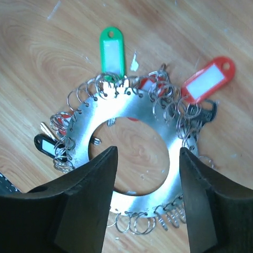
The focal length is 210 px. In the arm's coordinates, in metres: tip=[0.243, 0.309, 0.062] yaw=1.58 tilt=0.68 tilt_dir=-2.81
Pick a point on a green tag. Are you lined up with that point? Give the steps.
Green tag: pixel (111, 52)
Spot straight below the gripper: (161, 135)
Error right in the picture ≈ -0.046 m
Error up in the picture ≈ 0.073 m
Picture right, in the arm's axes = (cos(yaw), sin(yaw)) = (cos(1.58), sin(1.58)) = (-0.009, 1.000)
Picture up, in the arm's axes = (-sin(yaw), cos(yaw)) = (-1.000, -0.009)
Move = error right × picture right + error up × picture up = -0.046 × (-0.009, 1.000) + 0.073 × (-1.000, -0.009) = (-0.073, -0.047) m
New position = tip + move = (0.243, 0.309) + (-0.073, -0.047) = (0.170, 0.262) m
Distance to move = √((-0.073)² + (-0.047)²) = 0.087 m
Lined up (within 0.02 m)? 0.087 ≥ 0.02, so no
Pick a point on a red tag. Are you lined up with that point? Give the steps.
Red tag: pixel (206, 80)
Spot straight below the gripper: (161, 135)
Error right in the picture ≈ 0.038 m
Error up in the picture ≈ 0.050 m
Picture right, in the arm's axes = (cos(yaw), sin(yaw)) = (cos(1.58), sin(1.58)) = (-0.009, 1.000)
Picture up, in the arm's axes = (-sin(yaw), cos(yaw)) = (-1.000, -0.009)
Move = error right × picture right + error up × picture up = 0.038 × (-0.009, 1.000) + 0.050 × (-1.000, -0.009) = (-0.050, 0.038) m
New position = tip + move = (0.243, 0.309) + (-0.050, 0.038) = (0.193, 0.347) m
Distance to move = √((-0.050)² + 0.038²) = 0.063 m
Lined up (within 0.02 m)? 0.063 ≥ 0.02, so no
